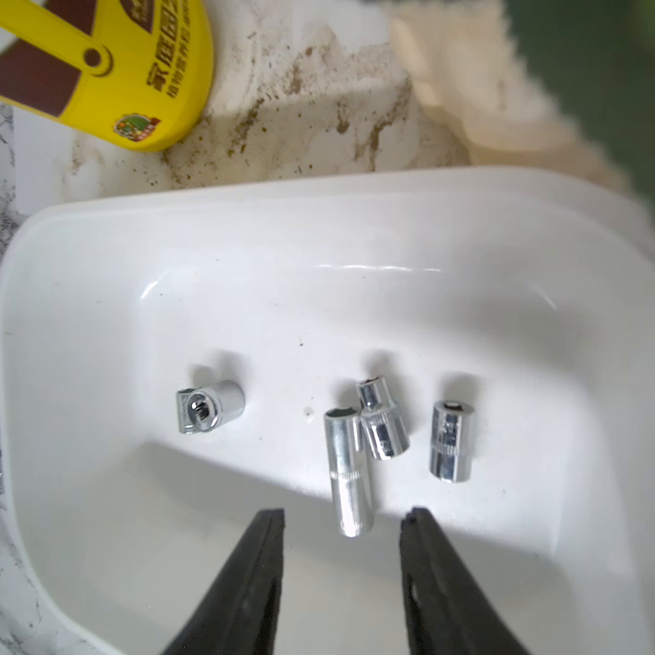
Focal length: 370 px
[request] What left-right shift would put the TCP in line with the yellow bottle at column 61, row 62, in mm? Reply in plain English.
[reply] In the left-right direction, the yellow bottle at column 61, row 62 is displaced from the claw by 86 millimetres left.
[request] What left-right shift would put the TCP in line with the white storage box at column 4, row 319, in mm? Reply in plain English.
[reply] In the left-right direction, the white storage box at column 4, row 319 is displaced from the claw by 141 millimetres left.
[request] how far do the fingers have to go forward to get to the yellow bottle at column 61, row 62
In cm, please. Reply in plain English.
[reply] Depth-wise, along the approach, the yellow bottle at column 61, row 62 lies in front of the fingers by 7.4 centimetres.
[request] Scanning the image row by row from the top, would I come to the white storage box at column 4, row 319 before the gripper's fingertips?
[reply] Yes.
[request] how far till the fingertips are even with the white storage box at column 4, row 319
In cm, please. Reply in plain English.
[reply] For the fingertips to be even with the white storage box at column 4, row 319, the arm must advance 7.8 centimetres.
